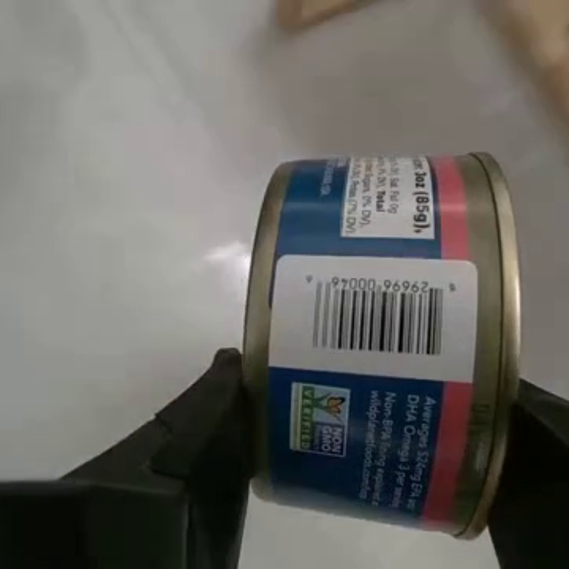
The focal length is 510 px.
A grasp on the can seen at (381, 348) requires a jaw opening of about 4.4 centimeters.
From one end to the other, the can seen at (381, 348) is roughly 6.7 centimeters.
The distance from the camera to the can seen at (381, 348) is 7.9 centimeters.
